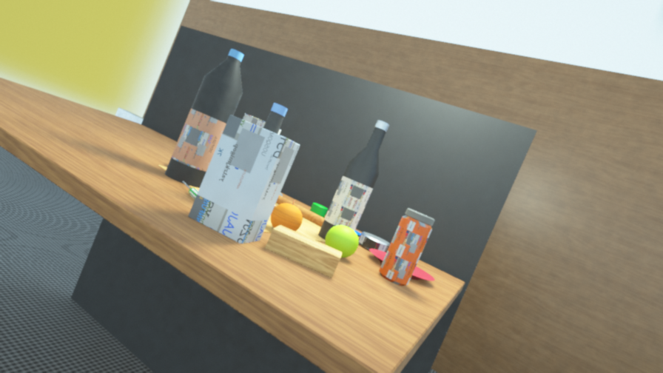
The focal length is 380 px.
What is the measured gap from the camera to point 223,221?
0.574m

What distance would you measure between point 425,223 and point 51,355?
62.36 inches

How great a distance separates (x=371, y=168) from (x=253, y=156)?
0.358 meters

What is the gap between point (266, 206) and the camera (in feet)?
1.949

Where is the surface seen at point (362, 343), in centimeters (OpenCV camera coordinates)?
(3.3, 16.3, 39.8)

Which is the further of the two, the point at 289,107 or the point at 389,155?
the point at 289,107

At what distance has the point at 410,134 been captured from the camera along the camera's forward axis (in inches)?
51.98

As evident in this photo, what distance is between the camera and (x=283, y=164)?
58.9 cm

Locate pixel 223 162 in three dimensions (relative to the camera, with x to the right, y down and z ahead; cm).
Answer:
(-16.5, -3.6, 58.0)

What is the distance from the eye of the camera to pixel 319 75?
1496 millimetres

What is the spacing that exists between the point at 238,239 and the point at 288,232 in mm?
84

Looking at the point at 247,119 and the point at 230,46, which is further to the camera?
the point at 230,46

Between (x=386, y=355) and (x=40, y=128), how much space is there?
0.803 m

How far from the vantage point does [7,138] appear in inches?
24.90

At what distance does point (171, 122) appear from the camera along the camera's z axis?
1.779 metres

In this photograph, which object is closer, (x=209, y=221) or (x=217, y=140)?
(x=209, y=221)

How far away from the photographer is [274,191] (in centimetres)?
60.2
